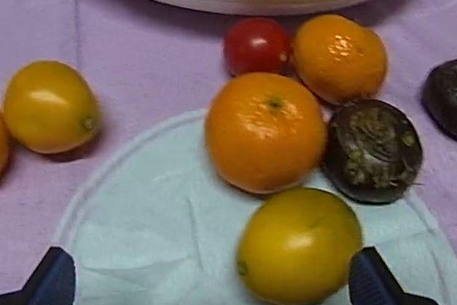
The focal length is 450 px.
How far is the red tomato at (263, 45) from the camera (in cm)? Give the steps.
True span ≈ 2.9 cm
Opposite edges: (223, 49), (290, 43)
Span in the image = √((290 − 223)² + (49 − 43)²) = 67 px
Distance = focal length × true span ÷ span in the image = 450 × 2.9 ÷ 67 = 19.5 cm
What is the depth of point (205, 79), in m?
0.205
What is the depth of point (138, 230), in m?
0.162
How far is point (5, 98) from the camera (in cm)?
16.6
